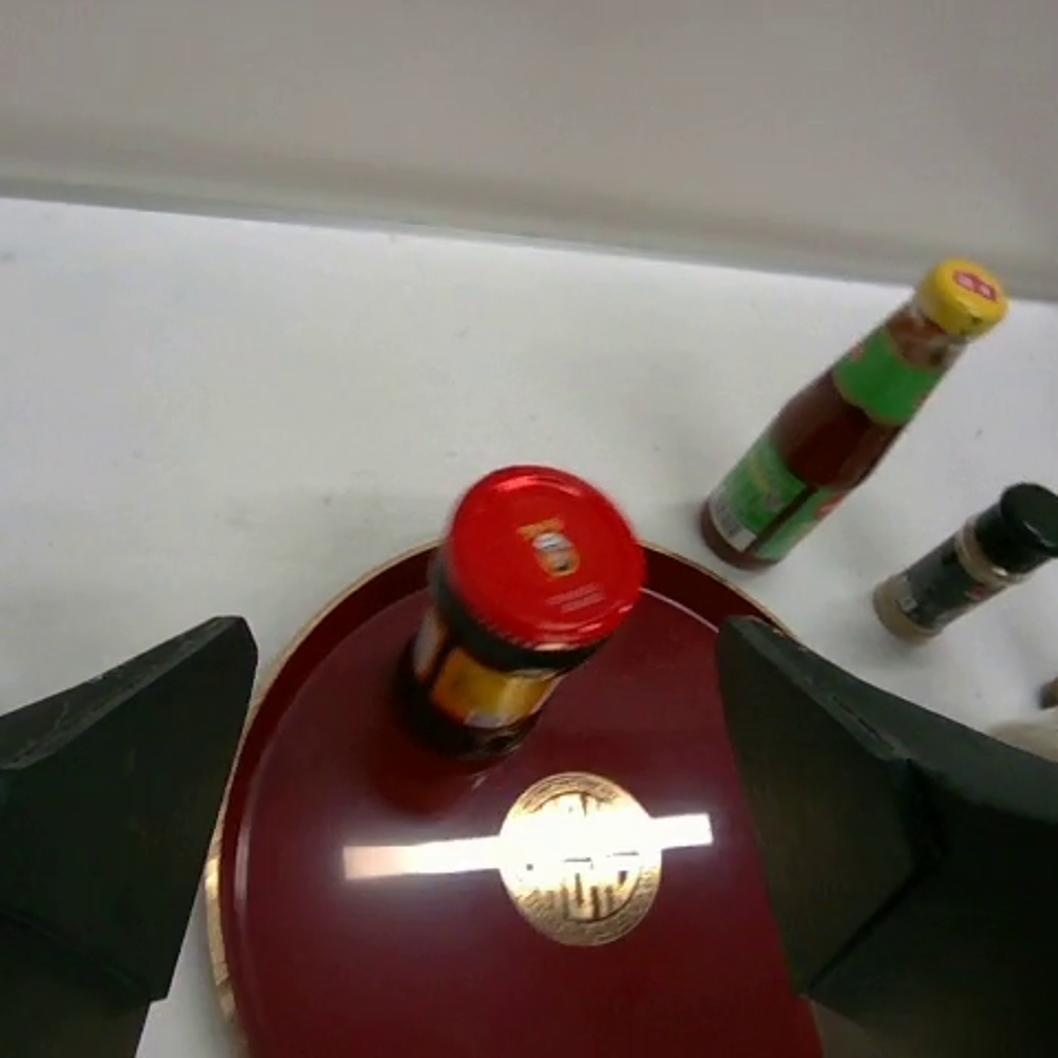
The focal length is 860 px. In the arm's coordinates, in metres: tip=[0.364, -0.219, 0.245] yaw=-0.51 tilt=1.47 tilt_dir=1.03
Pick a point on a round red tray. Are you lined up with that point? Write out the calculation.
Round red tray: pixel (340, 937)
Going straight down, the gripper lands at: (334, 897)
Gap right in the image ≈ 0.004 m
Gap up in the image ≈ -0.015 m
Image right, in the arm's axes = (cos(yaw), sin(yaw)) = (cos(-0.51), sin(-0.51)) = (0.873, -0.488)
Image up, in the arm's axes = (-sin(yaw), cos(yaw)) = (0.488, 0.873)
Move = gap right × image right + gap up × image up = 0.004 × (0.873, -0.488) + (-0.015) × (0.488, 0.873) = (-0.004, -0.015) m
Goal = tip + move = (0.364, -0.219) + (-0.004, -0.015) = (0.360, -0.234) m
Length of the move = √((-0.004)² + (-0.015)²) = 0.016 m
Lined up (within 0.02 m)? 0.016 < 0.02, so yes
